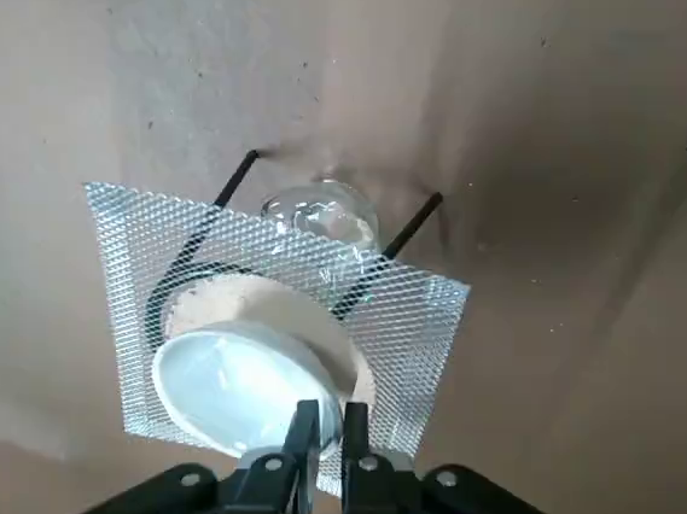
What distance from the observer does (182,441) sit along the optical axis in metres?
0.206

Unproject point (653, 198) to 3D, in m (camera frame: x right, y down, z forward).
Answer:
(0.154, -0.029, 0.226)

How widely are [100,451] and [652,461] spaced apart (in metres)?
0.511

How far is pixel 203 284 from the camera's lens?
0.164m

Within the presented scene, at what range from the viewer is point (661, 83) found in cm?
20.2

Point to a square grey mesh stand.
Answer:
(405, 313)

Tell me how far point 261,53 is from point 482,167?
5.15 inches

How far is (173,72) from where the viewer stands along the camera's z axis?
0.881ft

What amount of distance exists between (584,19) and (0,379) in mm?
585

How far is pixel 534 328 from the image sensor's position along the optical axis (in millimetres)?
280

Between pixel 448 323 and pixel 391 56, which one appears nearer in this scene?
pixel 448 323

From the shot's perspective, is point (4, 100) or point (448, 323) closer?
point (448, 323)

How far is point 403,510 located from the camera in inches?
3.38

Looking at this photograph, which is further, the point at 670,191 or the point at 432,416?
the point at 432,416

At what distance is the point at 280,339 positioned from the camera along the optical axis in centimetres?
15.1

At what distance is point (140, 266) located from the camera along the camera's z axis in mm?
167

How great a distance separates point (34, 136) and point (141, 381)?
21.9 cm

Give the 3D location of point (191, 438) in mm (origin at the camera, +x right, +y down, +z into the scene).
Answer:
(-65, 78, 201)

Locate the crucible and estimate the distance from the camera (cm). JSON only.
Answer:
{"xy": [231, 381], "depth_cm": 16.3}
